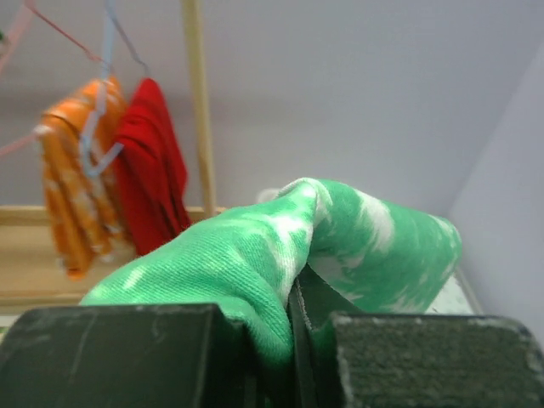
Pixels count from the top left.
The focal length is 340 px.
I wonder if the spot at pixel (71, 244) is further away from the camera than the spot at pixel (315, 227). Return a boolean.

true

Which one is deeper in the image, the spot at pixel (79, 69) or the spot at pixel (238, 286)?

the spot at pixel (79, 69)

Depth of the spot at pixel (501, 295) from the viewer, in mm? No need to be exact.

663mm

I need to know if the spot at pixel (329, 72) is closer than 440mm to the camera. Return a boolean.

false

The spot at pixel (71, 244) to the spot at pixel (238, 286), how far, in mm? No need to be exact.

497mm

